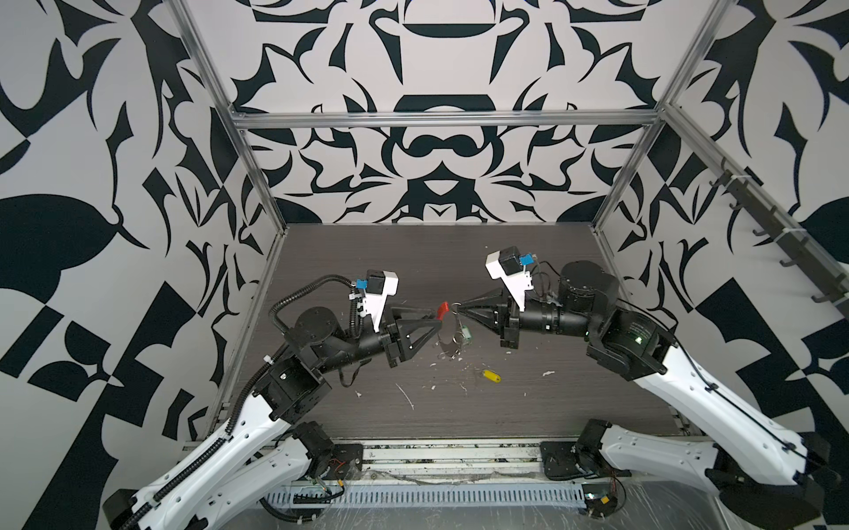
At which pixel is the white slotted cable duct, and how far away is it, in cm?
(375, 494), 71.6 cm
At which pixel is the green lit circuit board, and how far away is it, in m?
(597, 494), 0.728 m
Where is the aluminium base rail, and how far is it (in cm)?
(380, 461), 76.4 cm
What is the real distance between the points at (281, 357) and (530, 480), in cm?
59.7
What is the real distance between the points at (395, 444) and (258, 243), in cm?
77.5
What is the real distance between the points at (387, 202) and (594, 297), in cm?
89.0
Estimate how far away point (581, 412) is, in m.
0.829
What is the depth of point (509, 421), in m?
0.807
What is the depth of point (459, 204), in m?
1.219
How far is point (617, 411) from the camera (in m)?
0.827
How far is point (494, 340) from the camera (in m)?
0.943
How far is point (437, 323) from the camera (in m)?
0.548
